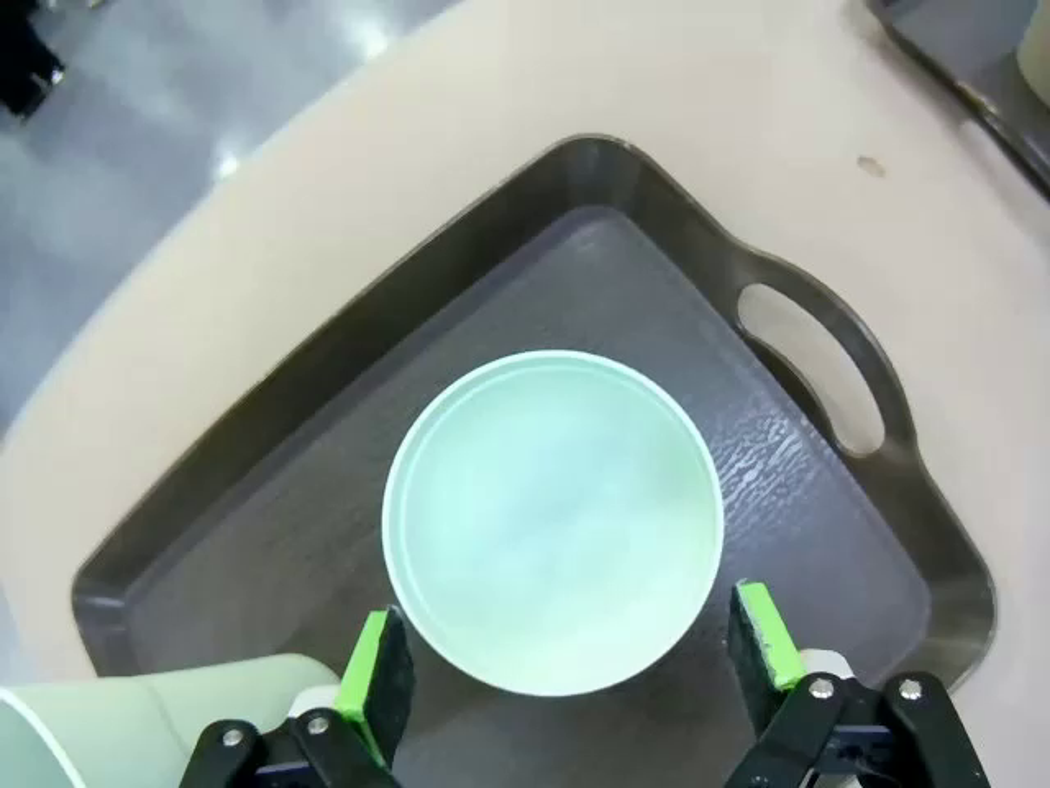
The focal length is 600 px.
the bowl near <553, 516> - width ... 113 mm.
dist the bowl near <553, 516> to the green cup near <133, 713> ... 167 mm.
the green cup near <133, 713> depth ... 127 mm.
